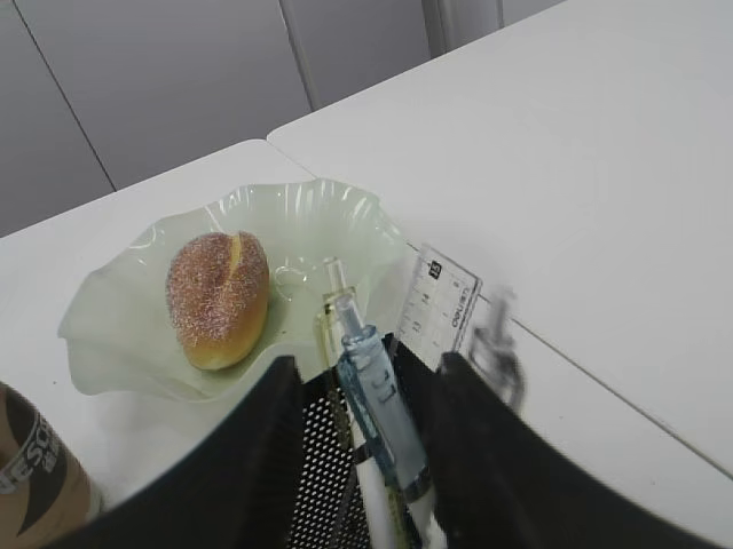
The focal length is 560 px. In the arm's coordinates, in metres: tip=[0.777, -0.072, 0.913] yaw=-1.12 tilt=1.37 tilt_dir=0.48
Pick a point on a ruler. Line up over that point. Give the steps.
Ruler: pixel (443, 291)
Spot straight below the gripper: (402, 529)
Error right in the picture ≈ 0.022 m
Error up in the picture ≈ 0.046 m
Picture right, in the arm's axes = (cos(yaw), sin(yaw)) = (cos(-1.12), sin(-1.12)) = (0.436, -0.900)
Picture up, in the arm's axes = (-sin(yaw), cos(yaw)) = (0.900, 0.436)
Move = error right · picture right + error up · picture up = 0.022 · (0.436, -0.900) + 0.046 · (0.900, 0.436) = (0.051, 0.000) m
Target = tip + move = (0.777, -0.072) + (0.051, 0.000) = (0.828, -0.072) m
Distance to move = √(0.051² + 0.000²) = 0.051 m
Lined up before the move (within 0.02 m)? 0.051 ≥ 0.02, so no
